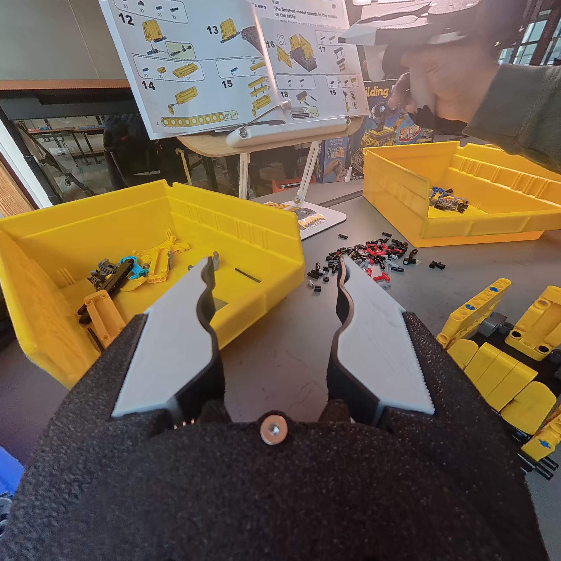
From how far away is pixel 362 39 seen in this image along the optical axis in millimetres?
300

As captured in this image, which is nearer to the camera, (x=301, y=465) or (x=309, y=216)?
(x=301, y=465)

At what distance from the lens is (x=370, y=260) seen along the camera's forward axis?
0.34 metres

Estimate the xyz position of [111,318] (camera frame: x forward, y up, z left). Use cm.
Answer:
(25.9, -4.2, 18.7)

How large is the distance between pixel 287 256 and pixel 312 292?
0.06 m

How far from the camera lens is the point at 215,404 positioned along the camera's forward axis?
6.0 cm

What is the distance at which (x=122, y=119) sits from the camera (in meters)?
1.90

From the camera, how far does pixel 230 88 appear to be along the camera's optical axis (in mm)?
283

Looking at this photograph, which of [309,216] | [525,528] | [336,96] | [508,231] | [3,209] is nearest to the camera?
[525,528]

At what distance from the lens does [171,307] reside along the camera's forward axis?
0.09 meters

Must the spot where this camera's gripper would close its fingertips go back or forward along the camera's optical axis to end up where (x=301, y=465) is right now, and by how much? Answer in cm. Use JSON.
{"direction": "back", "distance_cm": 10.6}

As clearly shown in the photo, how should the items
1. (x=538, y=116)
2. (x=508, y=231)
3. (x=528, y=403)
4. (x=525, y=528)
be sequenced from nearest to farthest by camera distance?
1. (x=525, y=528)
2. (x=528, y=403)
3. (x=538, y=116)
4. (x=508, y=231)

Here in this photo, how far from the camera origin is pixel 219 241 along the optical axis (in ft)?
1.13

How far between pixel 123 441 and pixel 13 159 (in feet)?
8.51

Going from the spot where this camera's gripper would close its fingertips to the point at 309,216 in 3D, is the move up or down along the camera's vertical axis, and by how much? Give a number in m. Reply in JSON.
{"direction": "up", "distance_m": 0.114}

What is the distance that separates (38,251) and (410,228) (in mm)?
520

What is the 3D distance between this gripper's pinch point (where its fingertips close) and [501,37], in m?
0.35

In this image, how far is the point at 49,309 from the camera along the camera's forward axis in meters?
0.20

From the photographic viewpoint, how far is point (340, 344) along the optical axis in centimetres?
7.8

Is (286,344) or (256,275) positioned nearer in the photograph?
(286,344)

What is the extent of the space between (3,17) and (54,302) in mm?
3856

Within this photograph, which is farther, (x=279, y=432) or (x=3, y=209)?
(x=3, y=209)

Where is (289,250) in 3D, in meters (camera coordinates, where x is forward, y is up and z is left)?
(0.261, 0.033, -0.010)

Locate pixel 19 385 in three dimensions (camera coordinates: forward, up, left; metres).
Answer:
(0.214, -0.095, 0.238)

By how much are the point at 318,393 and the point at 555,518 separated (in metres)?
0.14

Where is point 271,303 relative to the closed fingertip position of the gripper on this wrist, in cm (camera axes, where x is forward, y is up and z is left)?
(8.2, -3.7, 1.0)

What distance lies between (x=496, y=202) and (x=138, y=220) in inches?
24.42
